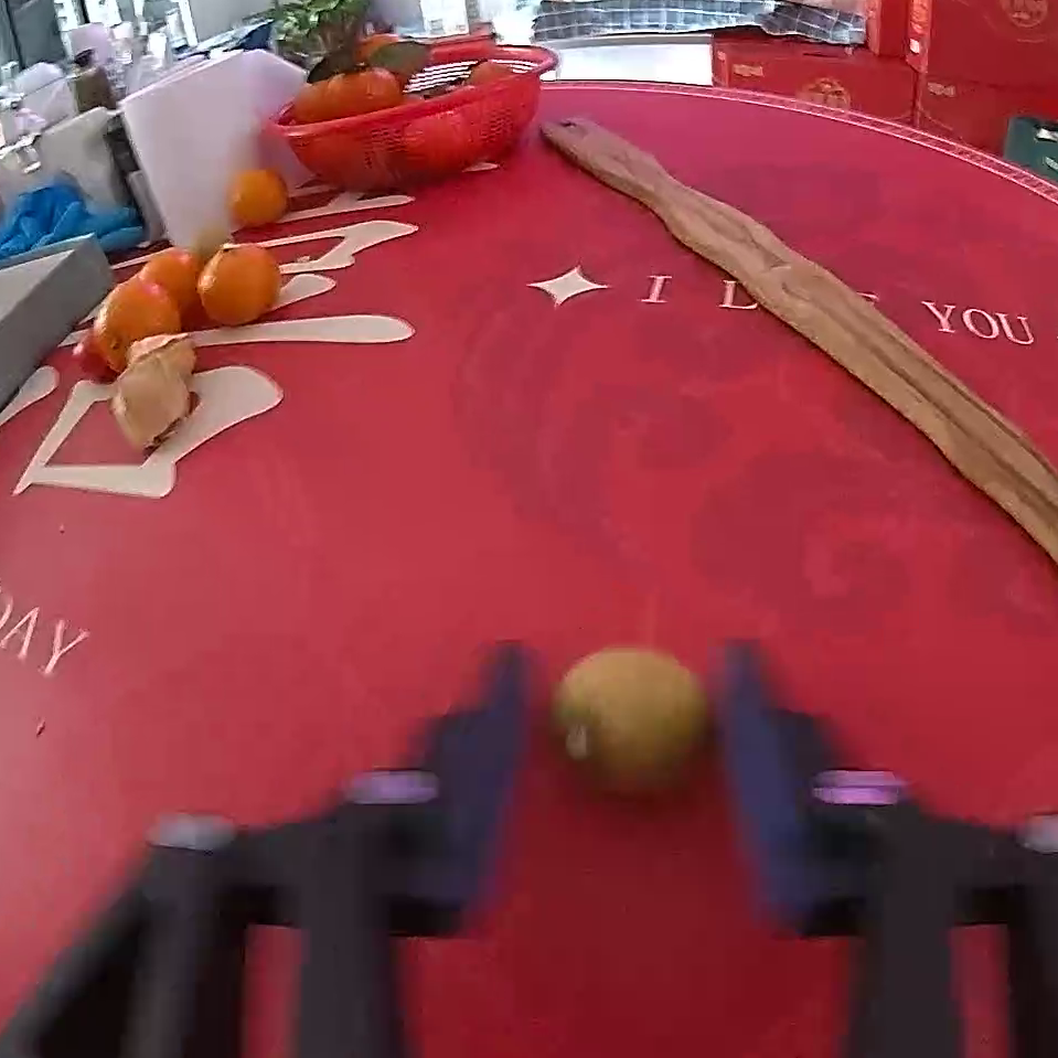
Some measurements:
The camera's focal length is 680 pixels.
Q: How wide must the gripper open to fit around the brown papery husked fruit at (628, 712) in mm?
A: About 26 mm.
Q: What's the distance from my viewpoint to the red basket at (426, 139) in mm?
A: About 297 mm.
